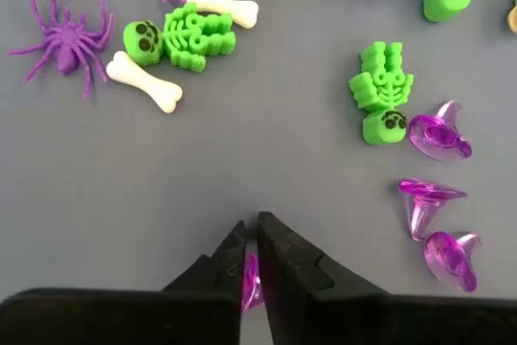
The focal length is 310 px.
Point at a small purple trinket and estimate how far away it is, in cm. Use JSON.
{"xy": [435, 135], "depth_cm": 11.1}
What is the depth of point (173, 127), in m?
0.10
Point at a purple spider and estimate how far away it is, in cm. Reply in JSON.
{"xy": [69, 41], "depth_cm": 9.7}
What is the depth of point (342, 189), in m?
0.11
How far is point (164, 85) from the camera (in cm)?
9.9
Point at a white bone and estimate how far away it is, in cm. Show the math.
Position in the image: (124, 71)
Endpoints: (111, 61), (176, 102)
Size in the image = √((176 - 111)² + (102 - 61)²) = 77 px
Actual size ≈ 2.4 cm
Distance from the camera = focal length × actual size / size in the image = 310 × 2.4 / 77 = 9.7 cm
